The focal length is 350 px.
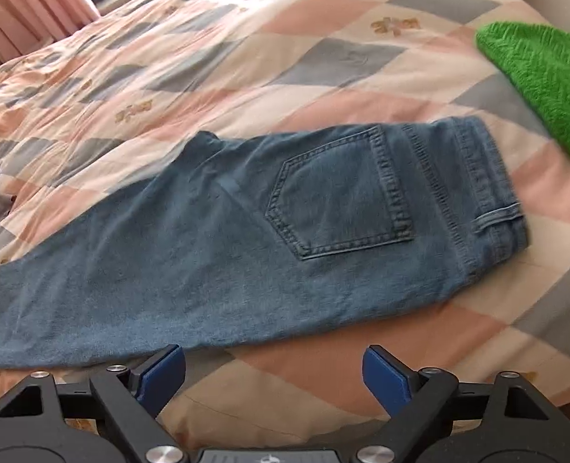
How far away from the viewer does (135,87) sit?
0.667 m

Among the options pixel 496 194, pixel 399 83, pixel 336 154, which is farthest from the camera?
pixel 399 83

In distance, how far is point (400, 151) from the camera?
1.107ft

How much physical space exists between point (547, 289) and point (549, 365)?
0.072 metres

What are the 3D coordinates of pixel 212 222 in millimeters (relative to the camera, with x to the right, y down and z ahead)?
(-79, -10, 384)

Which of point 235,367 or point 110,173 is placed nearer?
point 235,367

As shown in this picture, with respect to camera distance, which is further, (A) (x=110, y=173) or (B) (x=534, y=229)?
(A) (x=110, y=173)

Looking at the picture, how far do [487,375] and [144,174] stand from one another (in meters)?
0.489

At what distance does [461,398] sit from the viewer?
0.077 m

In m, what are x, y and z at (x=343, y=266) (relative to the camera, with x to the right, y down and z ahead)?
(0.052, 0.030, 0.312)

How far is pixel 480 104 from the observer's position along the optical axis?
402mm

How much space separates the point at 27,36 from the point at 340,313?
2280 mm

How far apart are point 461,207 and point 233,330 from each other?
239mm

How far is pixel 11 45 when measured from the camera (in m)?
1.416

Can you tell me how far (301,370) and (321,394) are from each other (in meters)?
0.028

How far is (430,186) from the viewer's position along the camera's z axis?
1.043 feet

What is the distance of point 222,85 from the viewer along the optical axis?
57.0 centimetres

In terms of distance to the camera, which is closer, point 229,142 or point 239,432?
point 239,432

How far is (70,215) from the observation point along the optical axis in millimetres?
500

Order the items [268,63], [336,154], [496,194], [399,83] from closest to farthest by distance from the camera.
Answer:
[496,194]
[336,154]
[399,83]
[268,63]

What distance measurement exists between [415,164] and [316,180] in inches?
3.89

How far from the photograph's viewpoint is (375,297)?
0.958 ft

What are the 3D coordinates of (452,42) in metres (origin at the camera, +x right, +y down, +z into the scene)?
(0.276, -0.320, 0.489)
